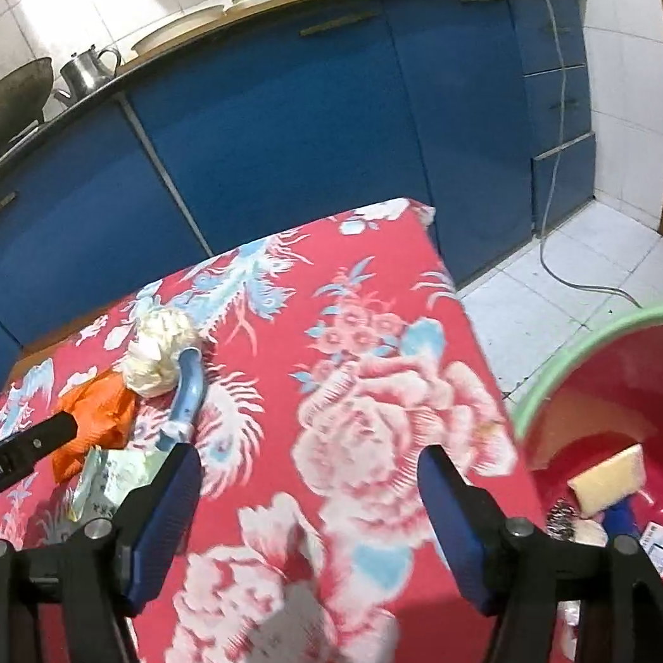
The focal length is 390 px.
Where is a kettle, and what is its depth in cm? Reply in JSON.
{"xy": [87, 73], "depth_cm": 62.1}
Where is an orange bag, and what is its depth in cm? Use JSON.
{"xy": [93, 424], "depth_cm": 24.6}
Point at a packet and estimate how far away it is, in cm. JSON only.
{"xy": [112, 478], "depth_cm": 21.2}
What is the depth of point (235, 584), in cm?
17.0
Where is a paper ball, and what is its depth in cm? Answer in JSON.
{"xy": [159, 354], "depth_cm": 25.4}
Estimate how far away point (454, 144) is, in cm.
71.4
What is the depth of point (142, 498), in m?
0.084
